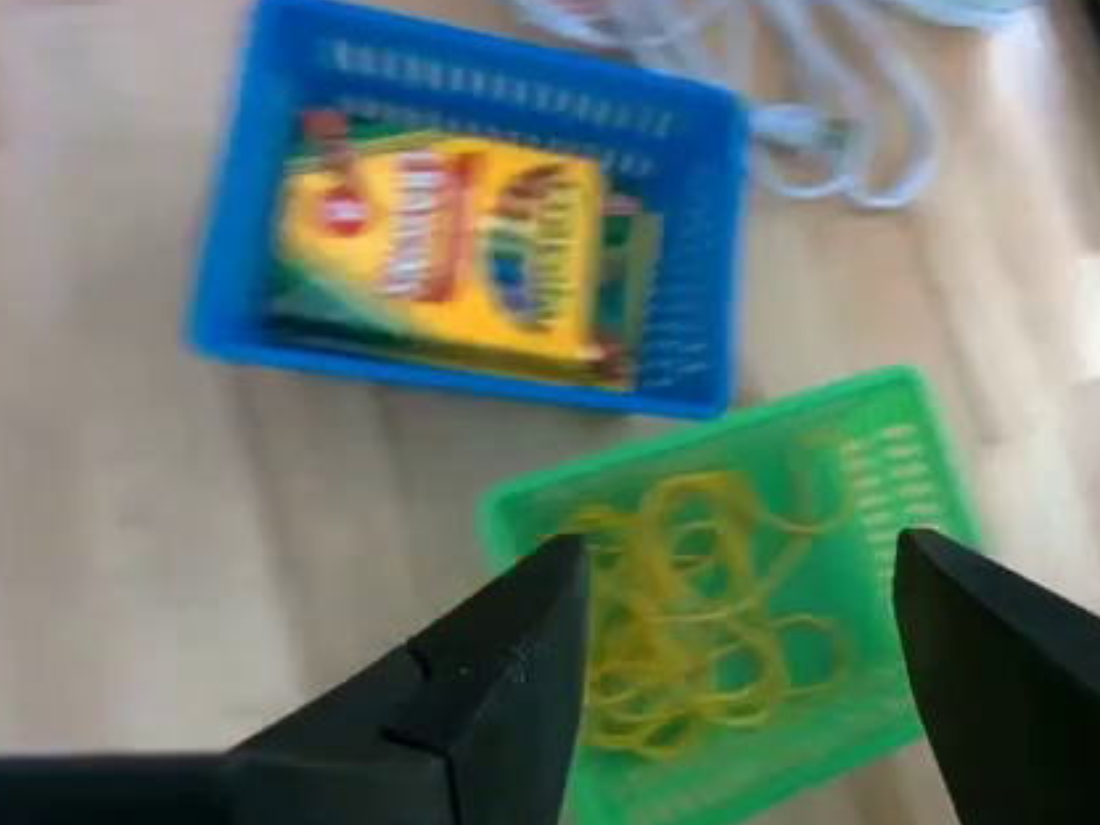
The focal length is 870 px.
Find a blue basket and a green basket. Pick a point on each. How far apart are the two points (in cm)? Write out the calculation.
Blue basket: at (416, 72), depth ≈ 27.2 cm
Green basket: at (651, 807), depth ≈ 26.2 cm
Difference across the image ≈ 24.0 cm
Depth difference = 27.2 - 26.2 = 1.0 cm
Total distance = √(difference across the image² + depth difference²) = √(24.0² + 1.0²) = 24.0 cm
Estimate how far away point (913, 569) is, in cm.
10.1
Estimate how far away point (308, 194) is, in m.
0.264
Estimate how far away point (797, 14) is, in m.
0.359
